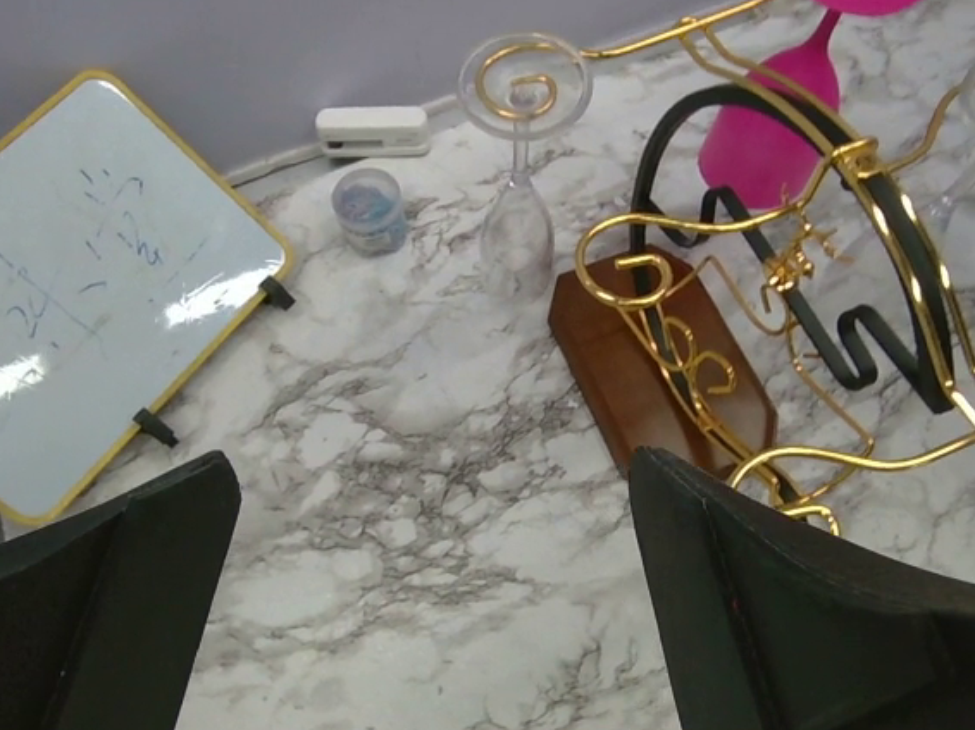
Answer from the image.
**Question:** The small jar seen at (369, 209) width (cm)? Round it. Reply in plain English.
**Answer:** From the image, the width of the small jar seen at (369, 209) is estimated at 6 cm.

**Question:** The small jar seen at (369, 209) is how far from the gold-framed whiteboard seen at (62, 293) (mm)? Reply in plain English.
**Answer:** The Euclidean distance from the gold-framed whiteboard seen at (62, 293) to the small jar seen at (369, 209) measures 246 mm.

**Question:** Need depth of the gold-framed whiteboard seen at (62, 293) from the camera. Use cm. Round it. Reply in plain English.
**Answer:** The camera sees the gold-framed whiteboard seen at (62, 293) at a depth of 51 cm.

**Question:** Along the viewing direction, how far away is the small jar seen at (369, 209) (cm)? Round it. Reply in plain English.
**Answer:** From the lens, the small jar seen at (369, 209) is about 57 cm away.

